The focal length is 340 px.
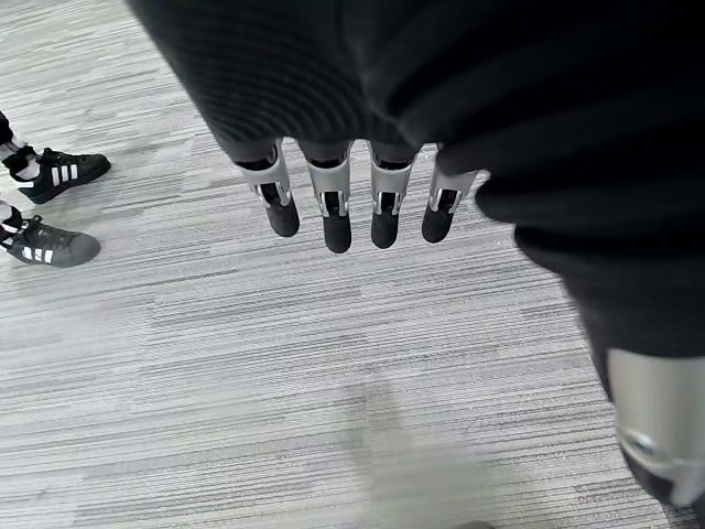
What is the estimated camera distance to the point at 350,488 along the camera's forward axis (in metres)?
0.501

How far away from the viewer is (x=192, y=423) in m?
0.581

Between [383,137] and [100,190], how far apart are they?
3.726 ft

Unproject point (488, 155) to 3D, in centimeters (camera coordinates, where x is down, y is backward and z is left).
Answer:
(-2.5, -6.6, -2.5)

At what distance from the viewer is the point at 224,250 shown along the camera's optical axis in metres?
0.769

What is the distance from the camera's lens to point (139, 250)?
80.0 cm

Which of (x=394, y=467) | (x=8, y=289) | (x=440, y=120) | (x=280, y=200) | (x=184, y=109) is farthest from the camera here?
(x=184, y=109)

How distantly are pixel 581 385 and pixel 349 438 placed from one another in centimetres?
36.8

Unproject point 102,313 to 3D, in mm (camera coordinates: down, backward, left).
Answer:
(61, -719, 534)

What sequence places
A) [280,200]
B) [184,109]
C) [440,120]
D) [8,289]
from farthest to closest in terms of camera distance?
1. [184,109]
2. [8,289]
3. [280,200]
4. [440,120]

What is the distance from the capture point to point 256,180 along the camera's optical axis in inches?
4.57

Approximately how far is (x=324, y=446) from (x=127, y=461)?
1.072 feet

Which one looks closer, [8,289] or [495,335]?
[495,335]

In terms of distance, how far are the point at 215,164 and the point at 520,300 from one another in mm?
830

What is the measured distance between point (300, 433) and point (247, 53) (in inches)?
22.33

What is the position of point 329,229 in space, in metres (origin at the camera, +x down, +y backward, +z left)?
(-0.029, -0.181, 0.016)

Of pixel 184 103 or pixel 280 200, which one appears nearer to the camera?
pixel 280 200

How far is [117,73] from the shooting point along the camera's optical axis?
1.319 metres

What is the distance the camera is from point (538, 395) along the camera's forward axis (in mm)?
536

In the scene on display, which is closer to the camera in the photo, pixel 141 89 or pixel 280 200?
pixel 280 200

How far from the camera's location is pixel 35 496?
1.813 feet

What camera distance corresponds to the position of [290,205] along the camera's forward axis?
14.4cm

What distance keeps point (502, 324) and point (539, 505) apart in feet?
0.870
